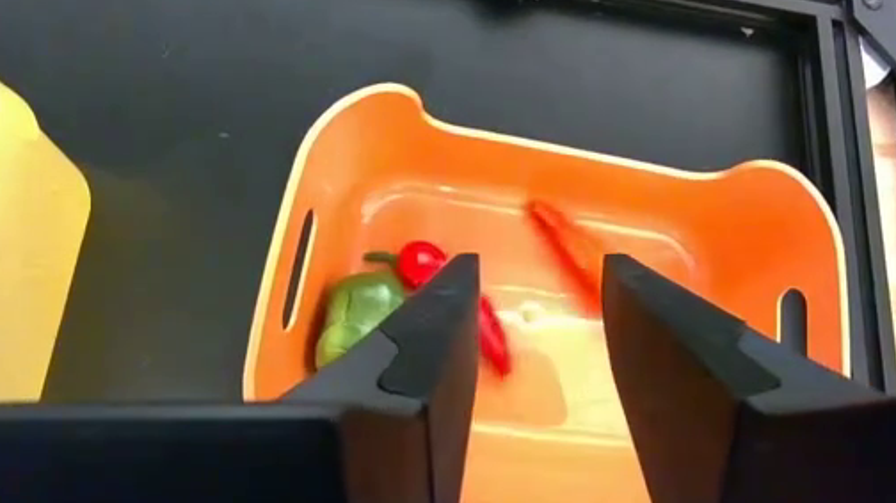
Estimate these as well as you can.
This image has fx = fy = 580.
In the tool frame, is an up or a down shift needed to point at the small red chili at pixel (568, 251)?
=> To aim directly at the small red chili at pixel (568, 251), the end effector must shift, in its own frame, down.
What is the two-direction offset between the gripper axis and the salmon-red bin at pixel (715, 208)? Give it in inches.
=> Aligning the claw with the salmon-red bin at pixel (715, 208) in the tool frame takes 2.4 inches to the right and 0.8 inches down.
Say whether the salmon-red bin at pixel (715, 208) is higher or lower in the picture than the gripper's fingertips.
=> In the picture, the salmon-red bin at pixel (715, 208) appears higher than the gripper's fingertips.
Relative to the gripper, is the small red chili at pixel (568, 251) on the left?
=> No.
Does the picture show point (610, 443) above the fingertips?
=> No.
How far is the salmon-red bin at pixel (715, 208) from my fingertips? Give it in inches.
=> The gap between the jaw tips and the salmon-red bin at pixel (715, 208) is about 4.2 inches.
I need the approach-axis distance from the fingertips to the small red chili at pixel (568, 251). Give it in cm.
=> Counting only the direction the gripper points, the small red chili at pixel (568, 251) is ahead of the jaw tips by 9.0 centimeters.
